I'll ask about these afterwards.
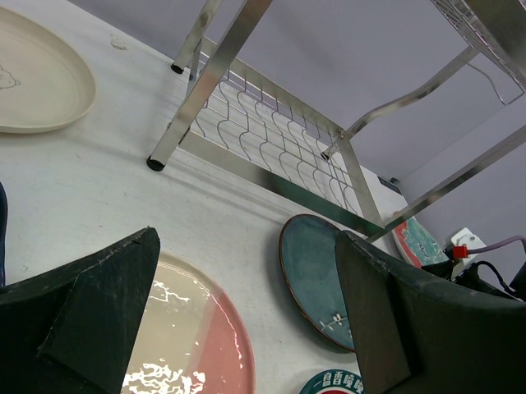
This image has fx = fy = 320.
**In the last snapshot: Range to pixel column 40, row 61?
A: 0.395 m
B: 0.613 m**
A

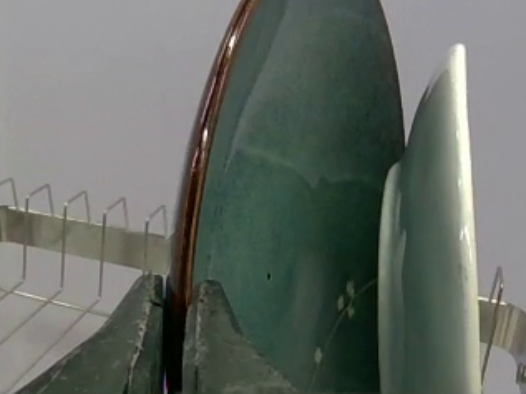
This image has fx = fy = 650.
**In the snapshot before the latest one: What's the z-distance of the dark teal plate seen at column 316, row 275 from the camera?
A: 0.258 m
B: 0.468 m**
B

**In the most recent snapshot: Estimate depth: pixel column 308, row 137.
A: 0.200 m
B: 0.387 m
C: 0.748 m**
A

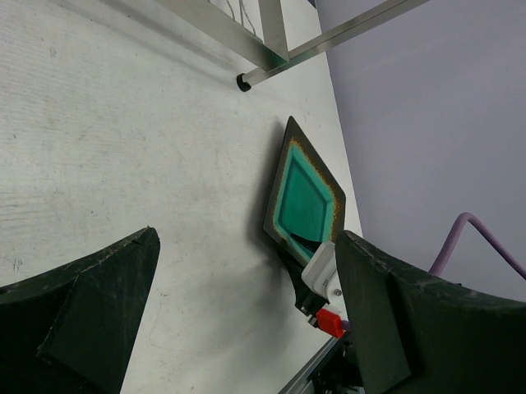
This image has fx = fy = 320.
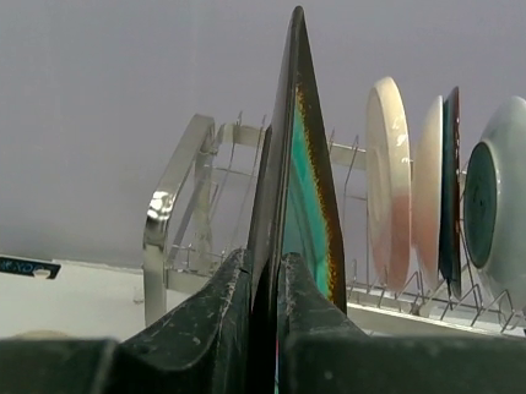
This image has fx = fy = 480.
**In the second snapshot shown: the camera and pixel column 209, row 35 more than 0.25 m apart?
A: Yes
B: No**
A

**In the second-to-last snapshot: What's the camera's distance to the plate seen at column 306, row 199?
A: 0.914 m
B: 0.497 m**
B

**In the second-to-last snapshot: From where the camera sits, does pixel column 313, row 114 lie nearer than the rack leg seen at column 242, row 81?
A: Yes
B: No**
B

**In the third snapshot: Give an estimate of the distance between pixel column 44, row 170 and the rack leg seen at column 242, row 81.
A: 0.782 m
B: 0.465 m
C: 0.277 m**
C

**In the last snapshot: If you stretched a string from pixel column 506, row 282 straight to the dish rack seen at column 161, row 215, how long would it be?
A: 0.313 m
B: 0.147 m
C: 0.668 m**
A

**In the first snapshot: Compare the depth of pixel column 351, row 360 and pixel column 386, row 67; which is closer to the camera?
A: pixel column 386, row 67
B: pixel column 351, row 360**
B

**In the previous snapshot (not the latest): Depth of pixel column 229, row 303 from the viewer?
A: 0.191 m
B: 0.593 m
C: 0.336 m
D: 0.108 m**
C

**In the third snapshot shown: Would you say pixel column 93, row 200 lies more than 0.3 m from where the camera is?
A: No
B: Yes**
A

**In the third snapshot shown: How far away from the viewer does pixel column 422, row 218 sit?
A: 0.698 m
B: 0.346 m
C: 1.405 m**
A

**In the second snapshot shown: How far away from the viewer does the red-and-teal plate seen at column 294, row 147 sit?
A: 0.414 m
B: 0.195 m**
B

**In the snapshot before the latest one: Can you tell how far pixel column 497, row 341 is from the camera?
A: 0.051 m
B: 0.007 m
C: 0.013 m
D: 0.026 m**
A

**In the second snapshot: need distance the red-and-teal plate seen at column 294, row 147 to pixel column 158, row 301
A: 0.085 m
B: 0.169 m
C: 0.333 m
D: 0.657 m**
A

